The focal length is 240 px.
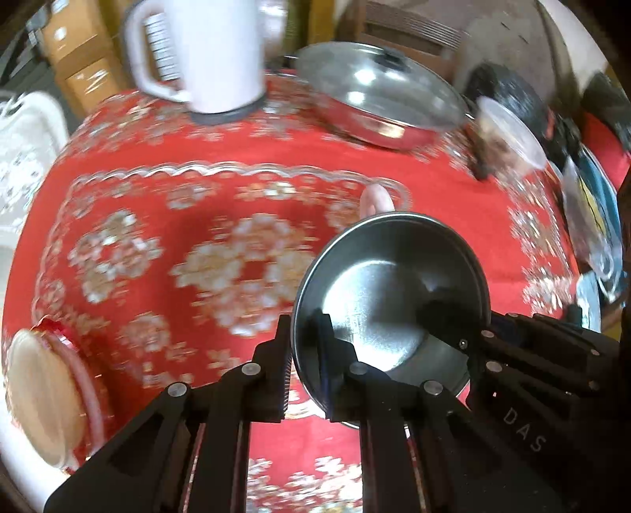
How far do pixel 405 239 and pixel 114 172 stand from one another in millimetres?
411

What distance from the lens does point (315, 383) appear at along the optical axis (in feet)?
0.34

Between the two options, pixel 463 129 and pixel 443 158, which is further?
pixel 463 129

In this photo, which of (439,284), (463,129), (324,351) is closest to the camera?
(324,351)

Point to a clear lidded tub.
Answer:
[508,139]

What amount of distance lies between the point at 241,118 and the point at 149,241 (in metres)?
0.23

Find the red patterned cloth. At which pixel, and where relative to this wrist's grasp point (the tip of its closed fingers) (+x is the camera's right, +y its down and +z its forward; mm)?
(165, 221), offset (-165, -79, 125)

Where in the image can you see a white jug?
(202, 55)

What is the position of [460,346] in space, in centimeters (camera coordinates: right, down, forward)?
(7.4, 4.1, 9.2)

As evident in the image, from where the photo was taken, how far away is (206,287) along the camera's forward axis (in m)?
0.23

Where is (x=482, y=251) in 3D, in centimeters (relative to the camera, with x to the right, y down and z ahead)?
(24.2, -1.0, 26.6)

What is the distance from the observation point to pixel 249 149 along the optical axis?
29.9cm

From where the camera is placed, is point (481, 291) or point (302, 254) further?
point (302, 254)

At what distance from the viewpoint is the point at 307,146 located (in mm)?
305

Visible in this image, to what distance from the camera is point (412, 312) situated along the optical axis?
13.0 cm

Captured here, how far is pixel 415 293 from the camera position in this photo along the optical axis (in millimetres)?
130

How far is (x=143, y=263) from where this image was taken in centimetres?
23.7

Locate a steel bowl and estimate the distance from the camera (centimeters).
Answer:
(391, 291), 13.2 centimeters

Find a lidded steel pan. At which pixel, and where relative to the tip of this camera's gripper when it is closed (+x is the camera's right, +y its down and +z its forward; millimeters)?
(379, 94), offset (131, -321, 207)

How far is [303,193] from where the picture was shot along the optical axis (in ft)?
0.91

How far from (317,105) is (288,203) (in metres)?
0.15

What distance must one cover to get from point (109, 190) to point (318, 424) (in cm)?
41.0
